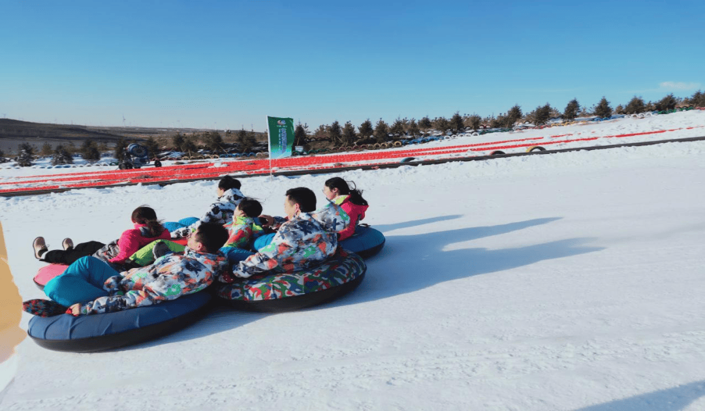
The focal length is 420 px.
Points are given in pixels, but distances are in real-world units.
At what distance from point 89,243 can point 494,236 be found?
546 centimetres

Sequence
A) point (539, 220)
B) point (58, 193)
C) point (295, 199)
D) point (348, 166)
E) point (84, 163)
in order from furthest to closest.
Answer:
point (84, 163)
point (348, 166)
point (58, 193)
point (539, 220)
point (295, 199)

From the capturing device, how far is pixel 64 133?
246ft

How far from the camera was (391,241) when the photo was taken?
6461 mm

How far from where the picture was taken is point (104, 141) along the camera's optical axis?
62.0 m

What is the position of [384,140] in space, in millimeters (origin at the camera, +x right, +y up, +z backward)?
(2558, 5142, -33344)

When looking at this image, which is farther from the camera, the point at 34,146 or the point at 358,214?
the point at 34,146

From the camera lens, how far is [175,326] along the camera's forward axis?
11.5 feet

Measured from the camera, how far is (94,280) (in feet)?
12.3

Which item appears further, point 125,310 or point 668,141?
point 668,141

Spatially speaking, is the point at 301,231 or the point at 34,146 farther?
the point at 34,146

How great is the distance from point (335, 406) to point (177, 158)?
97.5 ft

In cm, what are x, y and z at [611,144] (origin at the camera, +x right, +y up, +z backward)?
(1003, 237, -1633)

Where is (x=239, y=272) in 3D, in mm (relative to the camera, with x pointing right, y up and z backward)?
(-1020, -606, -3816)

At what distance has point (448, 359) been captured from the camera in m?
2.86

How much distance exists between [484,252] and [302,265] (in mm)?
2666

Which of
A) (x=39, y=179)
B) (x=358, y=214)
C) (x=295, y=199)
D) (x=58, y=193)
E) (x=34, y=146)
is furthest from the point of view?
(x=34, y=146)

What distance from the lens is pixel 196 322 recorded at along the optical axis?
3.77 m

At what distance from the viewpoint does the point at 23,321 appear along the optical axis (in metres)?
4.05

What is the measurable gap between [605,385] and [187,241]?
449 centimetres

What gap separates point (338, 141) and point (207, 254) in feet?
96.9

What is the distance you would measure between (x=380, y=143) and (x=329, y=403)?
29.7 m

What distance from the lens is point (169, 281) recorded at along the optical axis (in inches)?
137
